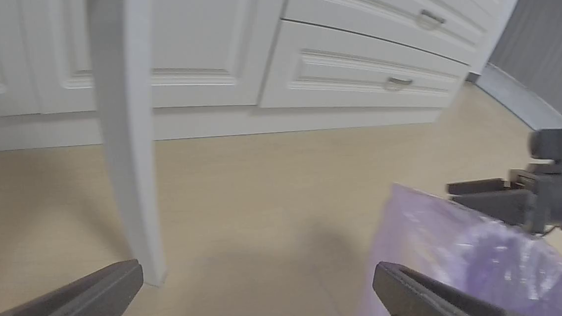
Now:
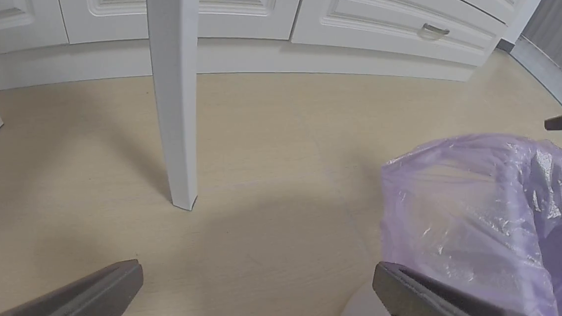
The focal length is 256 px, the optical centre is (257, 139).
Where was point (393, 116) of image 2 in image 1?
[361, 171]
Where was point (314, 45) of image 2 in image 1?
[282, 107]
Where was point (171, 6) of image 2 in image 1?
[128, 139]
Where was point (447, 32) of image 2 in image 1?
[411, 81]
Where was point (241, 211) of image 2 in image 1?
[213, 285]
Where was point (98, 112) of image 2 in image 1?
[70, 182]
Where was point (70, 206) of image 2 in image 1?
[47, 283]
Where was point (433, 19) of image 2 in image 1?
[397, 71]
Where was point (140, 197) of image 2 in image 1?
hidden
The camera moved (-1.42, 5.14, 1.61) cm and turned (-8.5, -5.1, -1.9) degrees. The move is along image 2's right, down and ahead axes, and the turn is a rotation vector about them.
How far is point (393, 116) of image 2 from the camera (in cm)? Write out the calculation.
Same point in image 1: (361, 171)
Lens distortion: too large to triangulate
Depth ≈ 53.6 cm
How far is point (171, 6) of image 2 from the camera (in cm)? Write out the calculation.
Same point in image 1: (128, 139)
Lens distortion: too large to triangulate
Depth ≈ 13.0 cm
